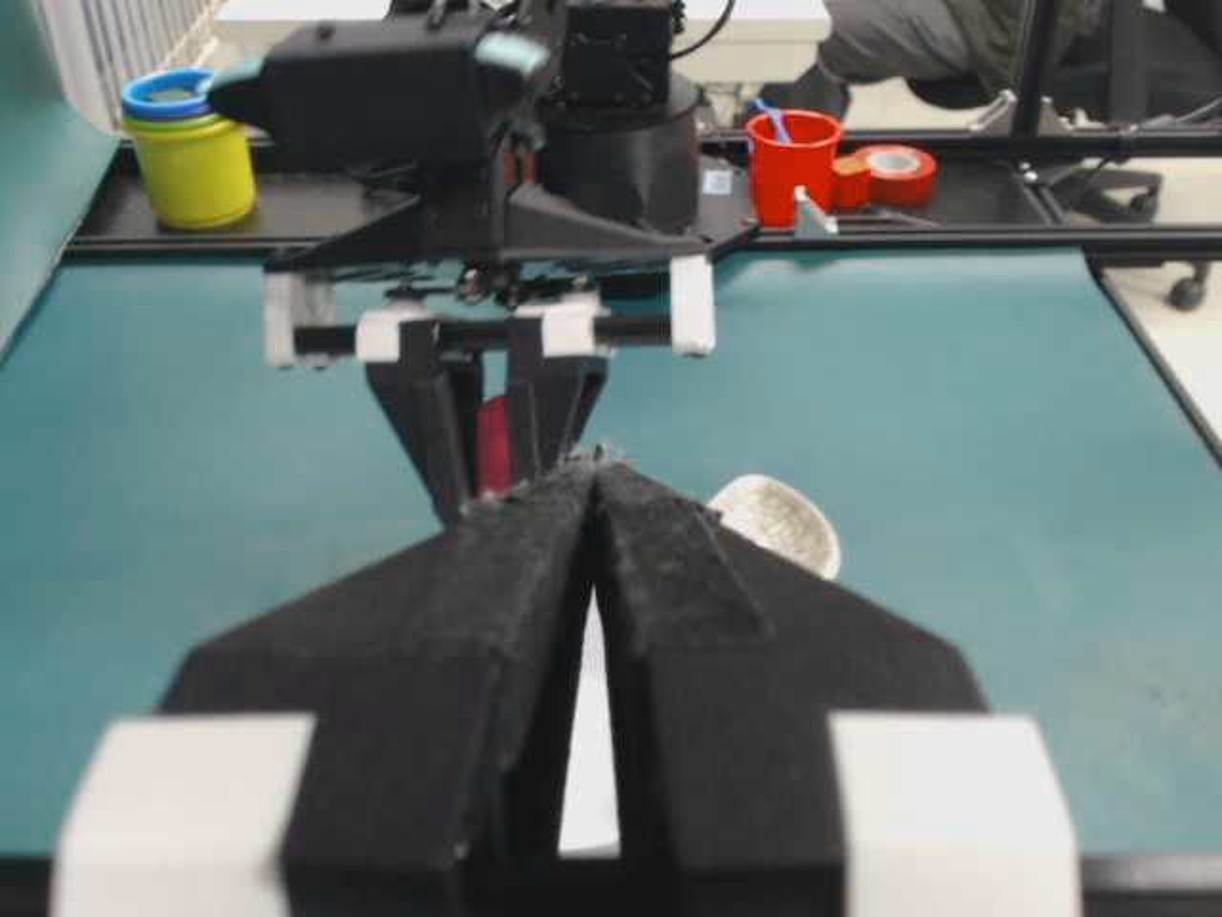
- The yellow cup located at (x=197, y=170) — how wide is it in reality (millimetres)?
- 70 millimetres
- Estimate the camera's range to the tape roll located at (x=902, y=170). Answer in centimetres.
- 82.6 centimetres
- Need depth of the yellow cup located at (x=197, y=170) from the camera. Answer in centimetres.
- 77.5 centimetres
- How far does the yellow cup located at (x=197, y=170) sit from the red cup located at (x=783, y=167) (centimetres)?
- 37.6 centimetres
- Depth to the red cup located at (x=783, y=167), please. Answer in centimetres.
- 78.6 centimetres
